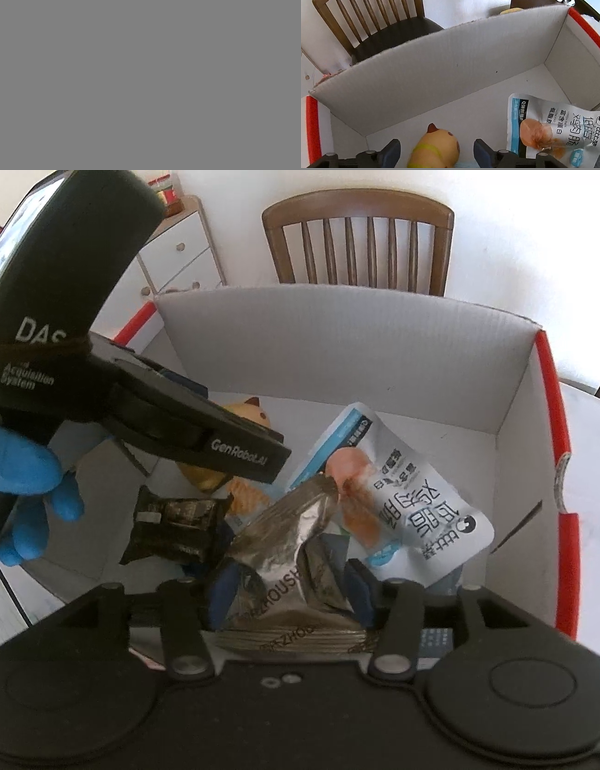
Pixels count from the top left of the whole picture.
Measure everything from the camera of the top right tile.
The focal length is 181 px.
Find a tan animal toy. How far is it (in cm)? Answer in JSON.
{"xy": [431, 155], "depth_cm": 15.0}
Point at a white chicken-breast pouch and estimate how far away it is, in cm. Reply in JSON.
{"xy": [557, 129], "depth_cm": 13.7}
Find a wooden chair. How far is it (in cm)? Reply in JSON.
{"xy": [380, 11], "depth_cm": 73.4}
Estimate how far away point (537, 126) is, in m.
0.146
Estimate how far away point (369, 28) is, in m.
0.770
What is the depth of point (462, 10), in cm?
97.1
